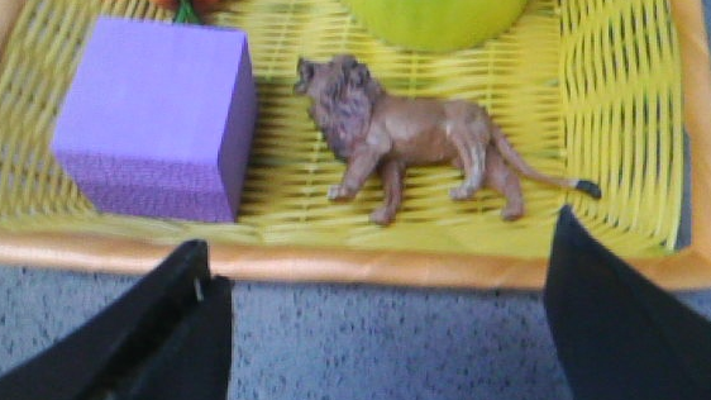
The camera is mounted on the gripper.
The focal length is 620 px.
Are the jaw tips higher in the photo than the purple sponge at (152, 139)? no
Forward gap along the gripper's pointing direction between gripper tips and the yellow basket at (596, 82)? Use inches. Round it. 7 in
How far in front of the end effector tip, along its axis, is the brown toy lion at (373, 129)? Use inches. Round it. 6 in
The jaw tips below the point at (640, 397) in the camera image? no
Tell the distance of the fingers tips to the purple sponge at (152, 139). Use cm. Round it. 14 cm
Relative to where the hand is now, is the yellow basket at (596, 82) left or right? right
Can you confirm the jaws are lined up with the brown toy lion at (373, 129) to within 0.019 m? no
